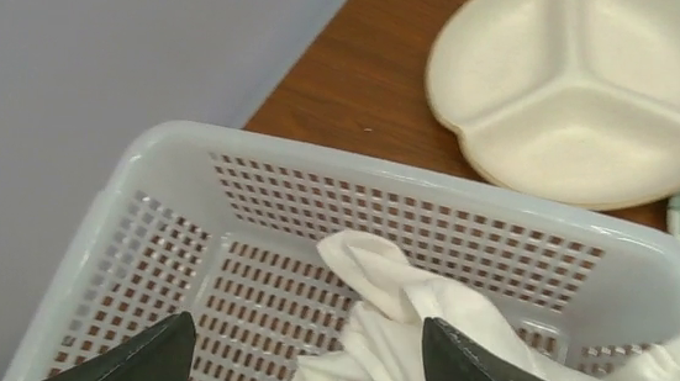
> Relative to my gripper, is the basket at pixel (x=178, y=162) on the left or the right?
With respect to the fingers, the basket at pixel (x=178, y=162) is located on the left.
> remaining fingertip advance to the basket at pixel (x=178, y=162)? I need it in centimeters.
The forward offset of the basket at pixel (x=178, y=162) from the gripper's fingertips along the approach axis is 18.1 cm.
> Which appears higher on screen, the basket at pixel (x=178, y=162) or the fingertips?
The basket at pixel (x=178, y=162) is higher in the camera image.
